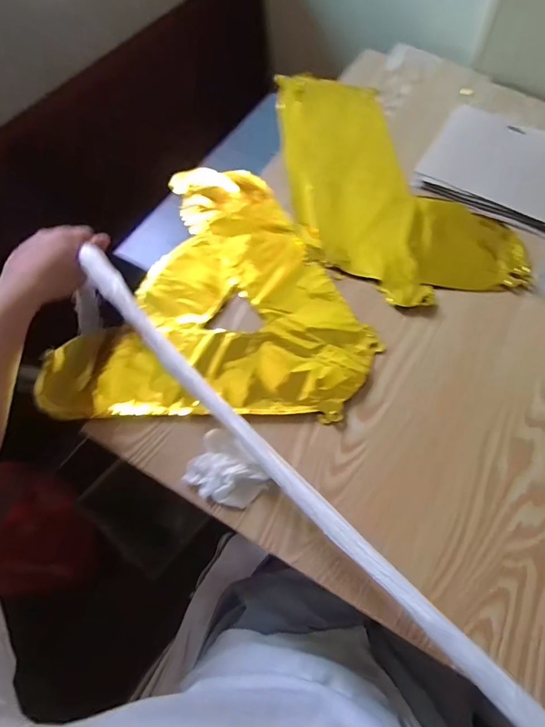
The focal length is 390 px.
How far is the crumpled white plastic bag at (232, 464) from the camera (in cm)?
38.8
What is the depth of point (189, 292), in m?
0.477
